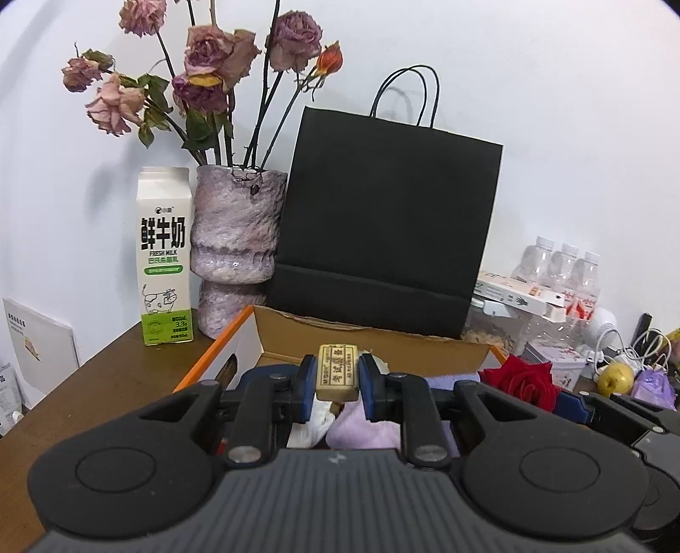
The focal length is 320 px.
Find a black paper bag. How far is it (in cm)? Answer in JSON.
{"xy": [383, 230], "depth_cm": 37.2}
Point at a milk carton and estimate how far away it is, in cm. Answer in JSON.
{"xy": [164, 255], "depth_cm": 35.1}
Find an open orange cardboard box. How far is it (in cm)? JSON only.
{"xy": [213, 353], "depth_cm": 27.2}
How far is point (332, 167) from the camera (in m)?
0.357
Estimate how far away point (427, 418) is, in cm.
7.4
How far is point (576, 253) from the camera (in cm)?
43.6
